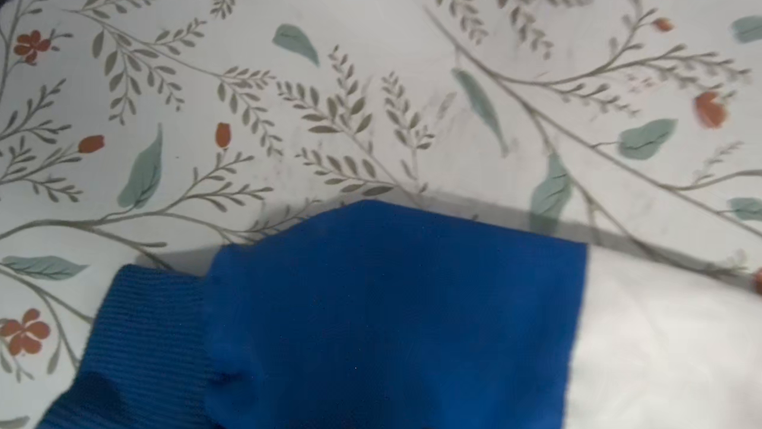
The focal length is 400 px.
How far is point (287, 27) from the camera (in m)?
0.173
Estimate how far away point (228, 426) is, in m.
0.114
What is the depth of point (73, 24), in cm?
16.6
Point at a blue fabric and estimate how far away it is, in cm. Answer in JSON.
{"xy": [243, 363], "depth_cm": 11.8}
